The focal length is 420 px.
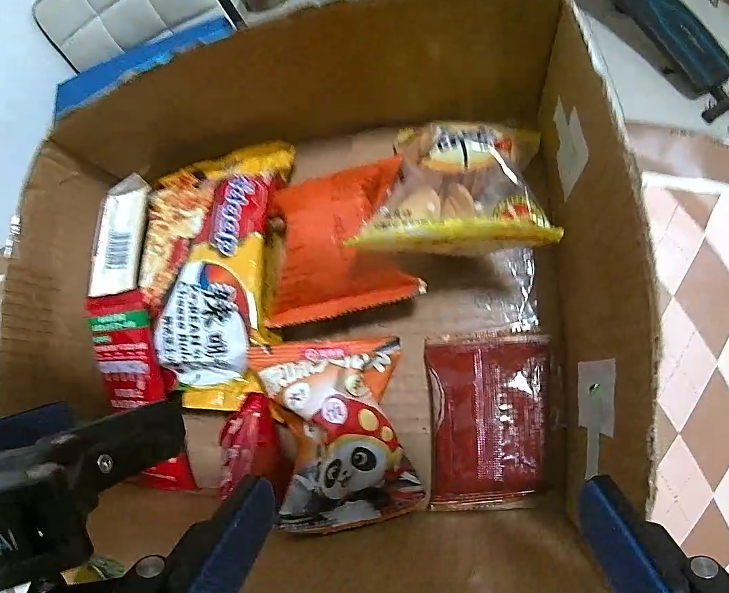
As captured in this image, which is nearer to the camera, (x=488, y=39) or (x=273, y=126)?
(x=488, y=39)

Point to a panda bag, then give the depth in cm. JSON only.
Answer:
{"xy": [347, 433], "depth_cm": 20.0}

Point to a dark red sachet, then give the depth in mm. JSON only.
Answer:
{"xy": [489, 412], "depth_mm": 220}

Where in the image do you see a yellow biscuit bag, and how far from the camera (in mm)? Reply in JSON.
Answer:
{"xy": [462, 188], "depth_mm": 197}

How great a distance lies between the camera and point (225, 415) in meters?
0.267

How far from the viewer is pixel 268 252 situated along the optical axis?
258mm

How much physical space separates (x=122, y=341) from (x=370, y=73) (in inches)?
8.87

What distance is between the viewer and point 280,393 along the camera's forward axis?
8.40 inches

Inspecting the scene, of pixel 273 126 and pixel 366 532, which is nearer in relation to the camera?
pixel 366 532

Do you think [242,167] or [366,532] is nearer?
[366,532]

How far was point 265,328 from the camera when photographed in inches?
9.63

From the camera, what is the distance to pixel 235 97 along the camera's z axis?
240 mm

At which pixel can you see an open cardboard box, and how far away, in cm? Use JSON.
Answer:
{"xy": [604, 256], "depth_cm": 15.8}

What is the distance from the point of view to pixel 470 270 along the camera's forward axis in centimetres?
24.9

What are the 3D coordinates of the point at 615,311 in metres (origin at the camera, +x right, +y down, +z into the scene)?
(0.100, 0.003, 0.147)

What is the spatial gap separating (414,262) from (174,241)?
6.29 inches

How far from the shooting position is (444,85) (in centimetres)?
23.9

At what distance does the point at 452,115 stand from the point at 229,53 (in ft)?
0.500

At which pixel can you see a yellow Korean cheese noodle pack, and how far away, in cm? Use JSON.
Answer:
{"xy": [218, 317], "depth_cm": 24.2}

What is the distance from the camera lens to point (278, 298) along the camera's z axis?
0.243 metres

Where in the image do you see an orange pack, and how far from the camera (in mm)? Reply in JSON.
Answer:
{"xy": [333, 243], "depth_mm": 224}

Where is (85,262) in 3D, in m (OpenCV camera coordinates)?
(-0.199, -0.032, 0.251)

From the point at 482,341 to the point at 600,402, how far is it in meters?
0.084
